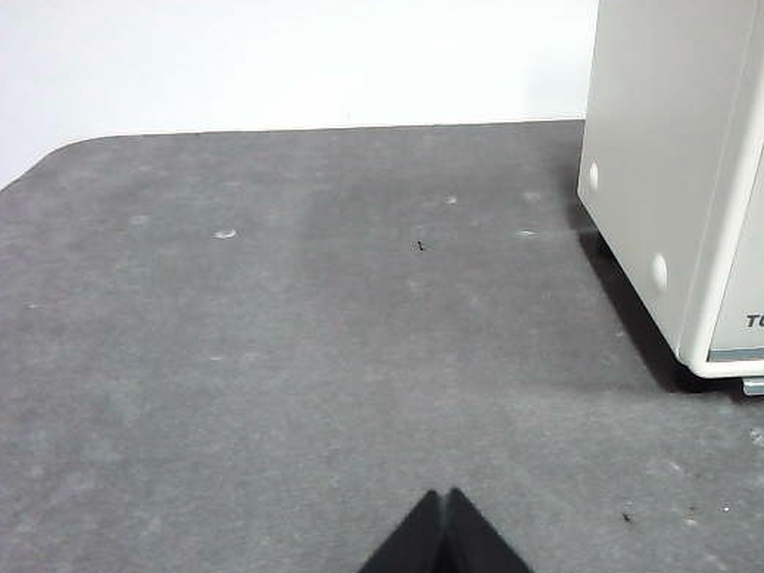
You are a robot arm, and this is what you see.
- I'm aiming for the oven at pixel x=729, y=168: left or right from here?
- Right!
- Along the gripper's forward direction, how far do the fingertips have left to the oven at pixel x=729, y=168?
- About 6.2 inches, forward only.
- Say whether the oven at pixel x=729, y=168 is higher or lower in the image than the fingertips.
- In the image, the oven at pixel x=729, y=168 appears higher than the fingertips.
